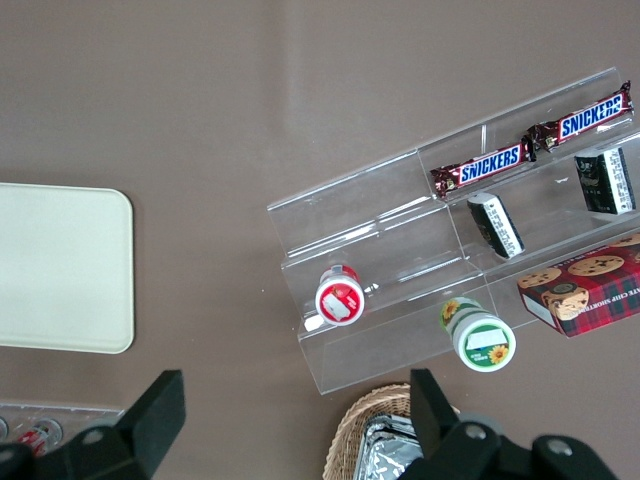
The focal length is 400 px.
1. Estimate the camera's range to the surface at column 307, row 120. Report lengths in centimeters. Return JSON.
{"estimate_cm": 56.1}
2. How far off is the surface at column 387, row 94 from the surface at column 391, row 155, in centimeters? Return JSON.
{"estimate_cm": 8.4}
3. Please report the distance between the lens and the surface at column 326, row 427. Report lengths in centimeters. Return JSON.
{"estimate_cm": 62.7}
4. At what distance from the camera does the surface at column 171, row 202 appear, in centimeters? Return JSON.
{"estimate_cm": 58.8}
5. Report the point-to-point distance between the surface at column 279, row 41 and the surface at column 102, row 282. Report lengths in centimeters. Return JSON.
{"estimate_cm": 44.2}
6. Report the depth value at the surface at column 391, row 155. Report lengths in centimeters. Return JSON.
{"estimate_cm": 56.1}
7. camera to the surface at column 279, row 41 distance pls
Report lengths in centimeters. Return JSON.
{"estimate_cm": 54.7}
